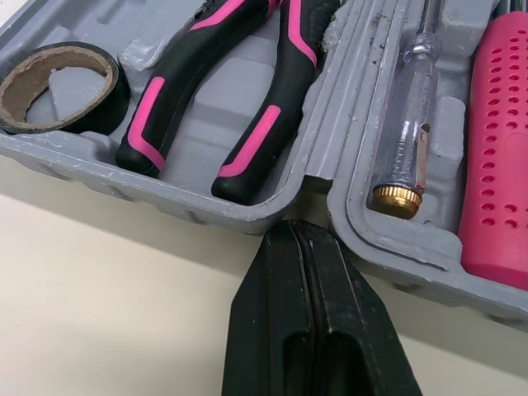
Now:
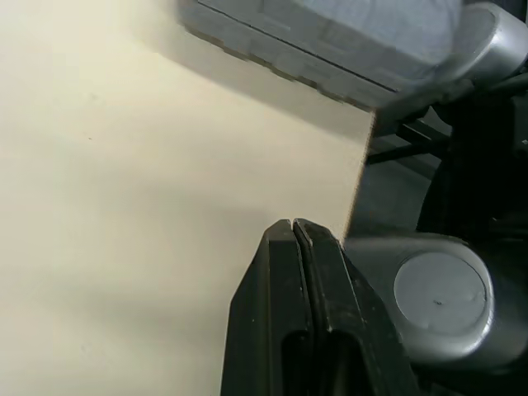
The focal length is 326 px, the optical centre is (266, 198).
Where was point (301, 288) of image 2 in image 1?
on the gripper
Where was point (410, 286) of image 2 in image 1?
out of view
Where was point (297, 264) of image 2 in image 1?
on the gripper
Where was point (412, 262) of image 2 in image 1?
out of view
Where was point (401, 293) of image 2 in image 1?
out of view
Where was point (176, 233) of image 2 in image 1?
out of view
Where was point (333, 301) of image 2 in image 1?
on the gripper
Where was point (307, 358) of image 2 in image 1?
on the gripper
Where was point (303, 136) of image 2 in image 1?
out of view
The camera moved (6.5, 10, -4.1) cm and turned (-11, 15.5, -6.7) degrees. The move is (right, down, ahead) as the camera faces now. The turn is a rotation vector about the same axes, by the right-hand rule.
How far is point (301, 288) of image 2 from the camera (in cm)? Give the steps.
In image 1: it moves with the camera, so can't triangulate
Estimated depth: about 6.4 cm
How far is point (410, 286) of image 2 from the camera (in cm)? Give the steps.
In image 1: out of view, so can't triangulate
Estimated depth: about 23.1 cm
